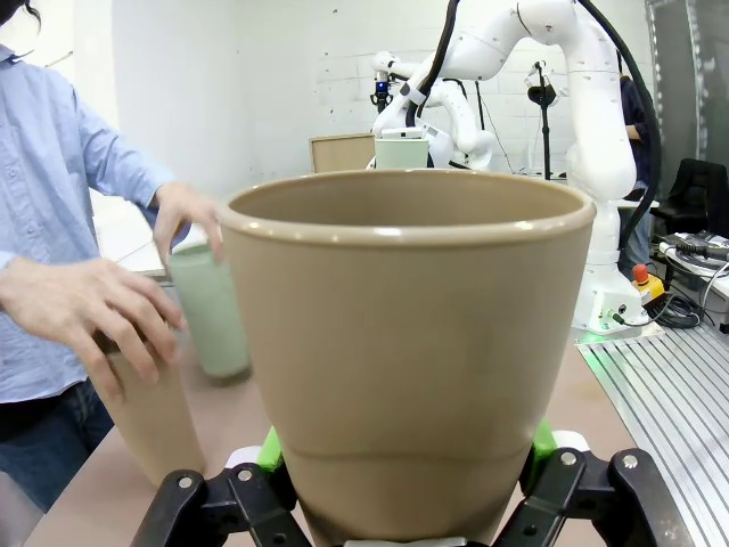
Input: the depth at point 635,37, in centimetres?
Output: ~285.3 cm.
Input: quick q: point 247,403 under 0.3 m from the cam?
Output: No.
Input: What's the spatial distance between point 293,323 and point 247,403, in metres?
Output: ~0.457 m.
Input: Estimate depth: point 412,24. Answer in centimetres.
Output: ~303.3 cm.
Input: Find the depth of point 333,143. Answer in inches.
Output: ~84.0 in.
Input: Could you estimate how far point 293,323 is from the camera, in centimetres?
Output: ~6.5 cm.
